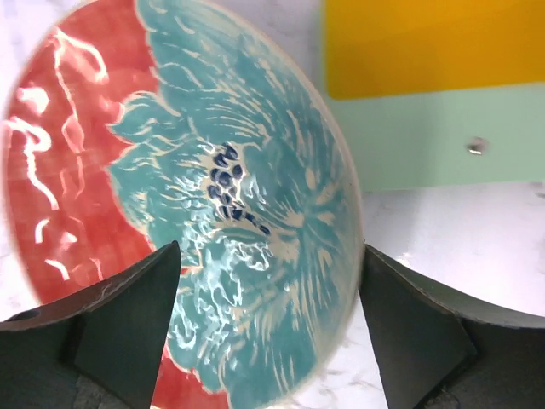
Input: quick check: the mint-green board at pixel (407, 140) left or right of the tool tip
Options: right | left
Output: right
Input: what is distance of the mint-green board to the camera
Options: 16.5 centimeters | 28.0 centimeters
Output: 16.5 centimeters
